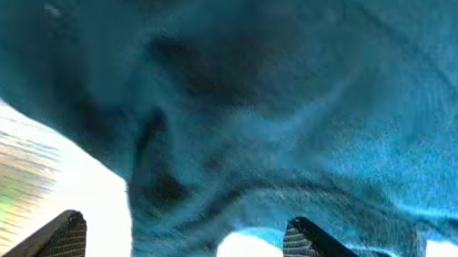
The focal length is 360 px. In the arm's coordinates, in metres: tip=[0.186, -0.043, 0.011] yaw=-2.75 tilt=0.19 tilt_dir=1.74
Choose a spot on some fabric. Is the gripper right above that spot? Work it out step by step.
Fabric: pixel (276, 52)
Going straight down, the gripper lands at: (184, 230)
Gap right in the picture: about 0.020 m
Gap up in the picture: about 0.044 m
Picture right, in the arm's axes = (cos(yaw), sin(yaw)) = (cos(-2.75), sin(-2.75)) = (-0.924, -0.382)
Picture up, in the arm's axes = (-sin(yaw), cos(yaw)) = (0.382, -0.924)
Move = gap right * picture right + gap up * picture up = 0.020 * (-0.924, -0.382) + 0.044 * (0.382, -0.924) = (-0.002, -0.048) m
Target = tip + move = (0.186, -0.043) + (-0.002, -0.048) = (0.184, -0.091) m
Length of the move = sqrt((-0.002)^2 + (-0.048)^2) = 0.048 m
Lined up (within 0.02 m)? 0.048 >= 0.02, so no
